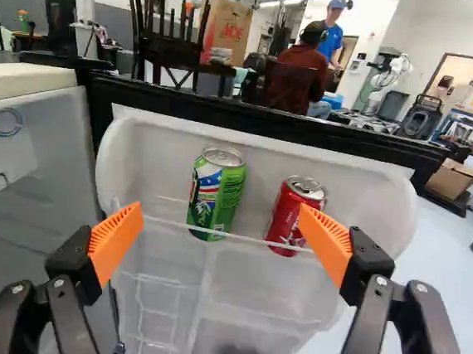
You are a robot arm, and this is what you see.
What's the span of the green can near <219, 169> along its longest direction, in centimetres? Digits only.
10.2
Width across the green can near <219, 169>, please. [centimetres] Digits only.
6.0
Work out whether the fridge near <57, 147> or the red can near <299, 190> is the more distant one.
fridge
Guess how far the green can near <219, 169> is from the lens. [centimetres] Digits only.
21.3
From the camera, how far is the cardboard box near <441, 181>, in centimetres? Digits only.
196.7
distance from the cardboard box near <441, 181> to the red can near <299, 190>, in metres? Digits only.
2.741
